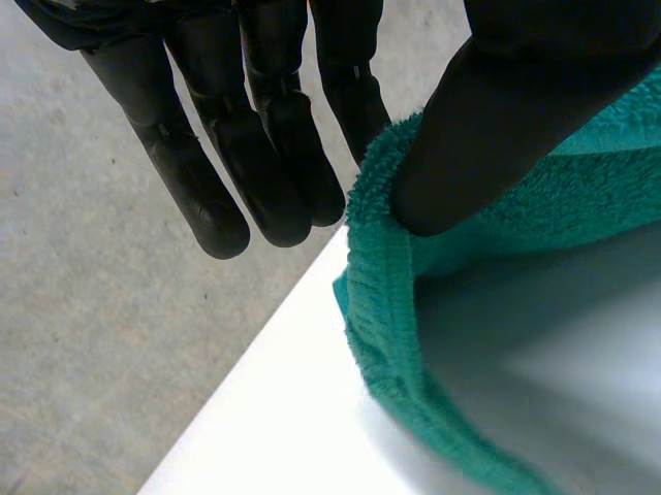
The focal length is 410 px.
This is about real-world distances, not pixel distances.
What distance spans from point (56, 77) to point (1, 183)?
0.508ft

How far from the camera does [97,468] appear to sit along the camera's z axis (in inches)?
21.96

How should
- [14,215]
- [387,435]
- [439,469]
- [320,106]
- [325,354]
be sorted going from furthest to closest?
[320,106], [14,215], [325,354], [387,435], [439,469]

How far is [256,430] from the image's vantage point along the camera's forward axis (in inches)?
15.93

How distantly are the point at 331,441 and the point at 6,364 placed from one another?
1.554 feet

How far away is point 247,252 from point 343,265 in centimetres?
17.2

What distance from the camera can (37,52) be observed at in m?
0.524

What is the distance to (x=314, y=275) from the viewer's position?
610mm

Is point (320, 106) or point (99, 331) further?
point (320, 106)

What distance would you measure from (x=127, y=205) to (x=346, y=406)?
1.417 ft

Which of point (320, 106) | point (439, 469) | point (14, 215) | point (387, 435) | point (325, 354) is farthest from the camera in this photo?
point (320, 106)

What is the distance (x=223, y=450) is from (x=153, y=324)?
0.750ft

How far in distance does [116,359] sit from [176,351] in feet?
0.260

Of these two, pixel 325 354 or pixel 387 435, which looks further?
pixel 325 354

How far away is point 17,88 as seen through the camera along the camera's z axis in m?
0.517

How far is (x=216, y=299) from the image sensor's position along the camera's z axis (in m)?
0.611

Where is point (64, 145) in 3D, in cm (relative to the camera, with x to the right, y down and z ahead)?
(-35.7, -14.1, 53.7)

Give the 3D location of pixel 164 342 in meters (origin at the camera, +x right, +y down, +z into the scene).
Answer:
(-0.242, 0.134, 0.586)

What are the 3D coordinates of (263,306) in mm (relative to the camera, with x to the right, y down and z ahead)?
(-106, 88, 637)

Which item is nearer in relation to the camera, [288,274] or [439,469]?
[439,469]

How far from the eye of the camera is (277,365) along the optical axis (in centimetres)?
47.9

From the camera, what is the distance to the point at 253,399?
46.5 centimetres

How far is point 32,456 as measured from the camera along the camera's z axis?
53.1 cm
